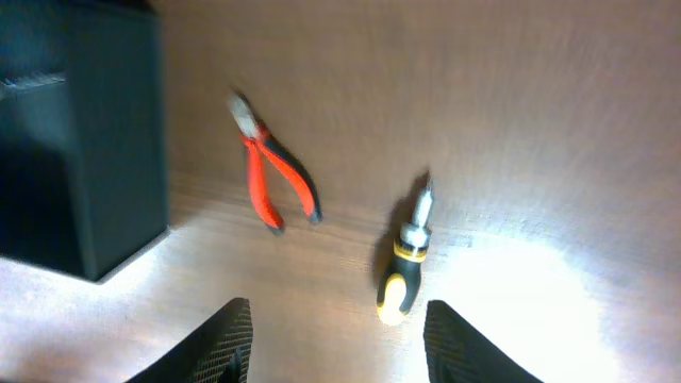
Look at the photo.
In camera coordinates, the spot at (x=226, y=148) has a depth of 27.5 cm.
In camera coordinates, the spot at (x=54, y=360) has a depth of 42.4 cm.
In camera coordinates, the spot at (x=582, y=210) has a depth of 24.1 cm.
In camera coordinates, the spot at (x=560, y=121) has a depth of 22.3 cm.
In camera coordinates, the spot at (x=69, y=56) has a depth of 18.8 cm.
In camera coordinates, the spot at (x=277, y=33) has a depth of 23.6 cm.
